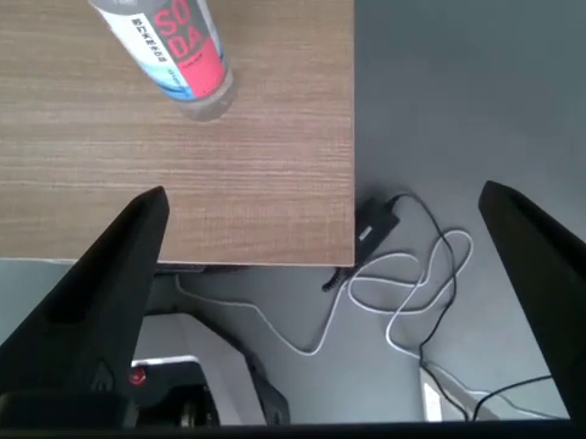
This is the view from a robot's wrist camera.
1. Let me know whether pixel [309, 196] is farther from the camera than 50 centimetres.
no
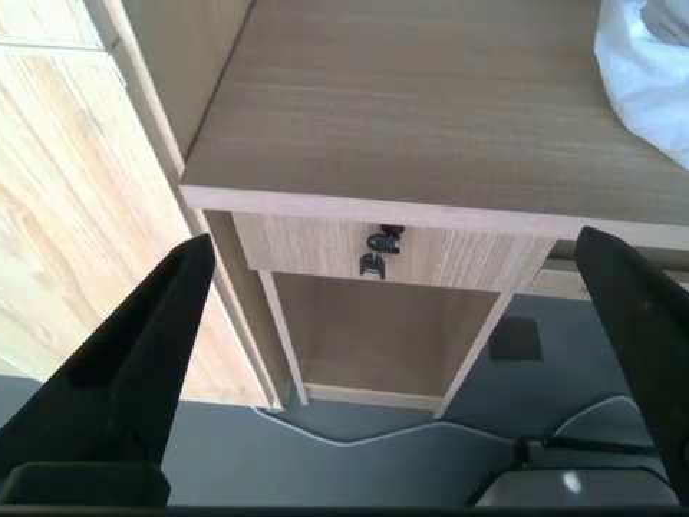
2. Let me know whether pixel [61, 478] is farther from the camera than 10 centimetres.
no
